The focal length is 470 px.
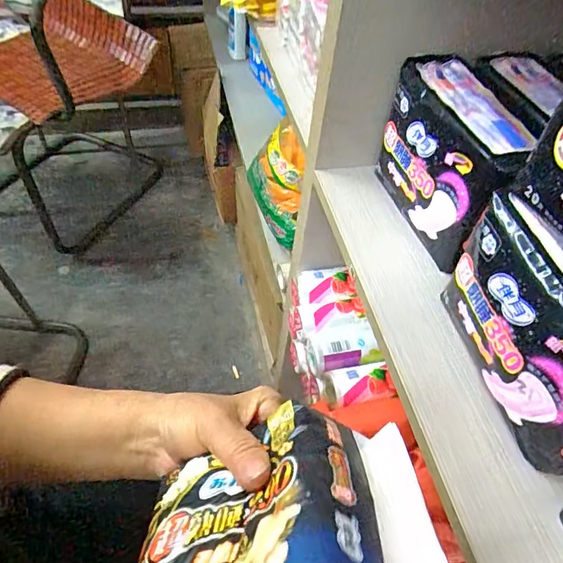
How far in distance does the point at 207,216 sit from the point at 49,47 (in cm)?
54.5

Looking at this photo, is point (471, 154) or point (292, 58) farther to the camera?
point (292, 58)

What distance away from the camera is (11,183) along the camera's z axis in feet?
4.306

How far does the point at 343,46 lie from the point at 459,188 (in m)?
0.175

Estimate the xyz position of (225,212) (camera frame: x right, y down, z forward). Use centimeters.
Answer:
(-14.8, -18.3, 125.4)

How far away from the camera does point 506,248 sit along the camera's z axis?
0.322m

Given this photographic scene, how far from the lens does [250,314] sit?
122.9 centimetres

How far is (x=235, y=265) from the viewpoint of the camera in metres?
1.251

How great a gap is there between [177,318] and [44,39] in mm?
686

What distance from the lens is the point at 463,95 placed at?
404mm

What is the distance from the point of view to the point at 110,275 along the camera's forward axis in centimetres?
126.9

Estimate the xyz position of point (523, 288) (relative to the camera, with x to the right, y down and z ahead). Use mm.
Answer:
(158, 5, 309)

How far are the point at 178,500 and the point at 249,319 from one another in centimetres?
97.5

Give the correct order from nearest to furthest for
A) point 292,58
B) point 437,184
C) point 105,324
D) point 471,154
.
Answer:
point 471,154, point 437,184, point 292,58, point 105,324

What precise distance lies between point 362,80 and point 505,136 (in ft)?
0.544

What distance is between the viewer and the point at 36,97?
1.005 m

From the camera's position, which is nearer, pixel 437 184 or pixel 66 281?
pixel 437 184

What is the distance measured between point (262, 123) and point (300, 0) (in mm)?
655

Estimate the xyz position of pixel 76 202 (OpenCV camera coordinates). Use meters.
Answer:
(-0.596, -0.231, 1.374)

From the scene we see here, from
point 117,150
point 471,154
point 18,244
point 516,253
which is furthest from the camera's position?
point 117,150

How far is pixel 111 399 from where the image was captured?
31.5 centimetres

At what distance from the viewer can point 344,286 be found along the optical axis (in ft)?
2.131

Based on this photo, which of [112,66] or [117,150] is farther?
[117,150]
